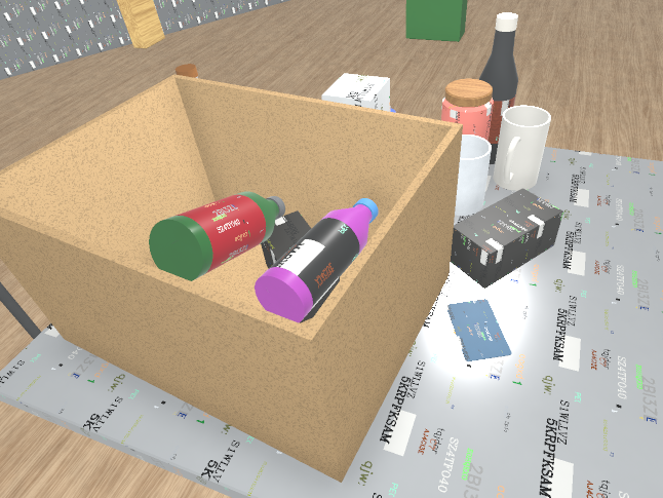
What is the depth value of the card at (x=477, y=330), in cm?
55.9 centimetres.

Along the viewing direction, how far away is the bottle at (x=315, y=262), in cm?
47.6 centimetres.

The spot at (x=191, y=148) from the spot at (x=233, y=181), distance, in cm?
7.4 centimetres.

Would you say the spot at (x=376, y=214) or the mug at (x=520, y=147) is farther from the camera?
The mug at (x=520, y=147).

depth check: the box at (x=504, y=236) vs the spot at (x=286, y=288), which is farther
The box at (x=504, y=236).

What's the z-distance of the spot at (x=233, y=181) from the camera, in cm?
72.4 centimetres.

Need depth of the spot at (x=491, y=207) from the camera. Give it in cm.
63.0 centimetres.

